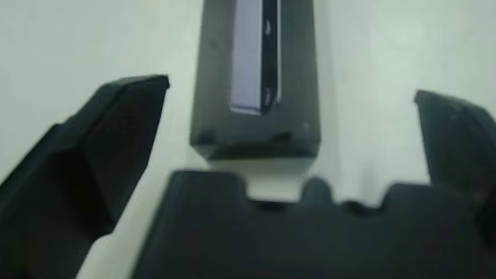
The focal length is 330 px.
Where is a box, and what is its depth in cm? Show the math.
Position in the image: (256, 106)
Opposite edges: (199, 52), (315, 49)
Size in the image = √((315 - 199)² + (52 - 49)²) = 116 px
Actual size ≈ 5.4 cm
Distance from the camera = focal length · actual size / size in the image = 330 · 5.4 / 116 = 15.4 cm
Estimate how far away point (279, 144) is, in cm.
14.0
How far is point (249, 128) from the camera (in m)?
0.141
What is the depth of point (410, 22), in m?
0.179
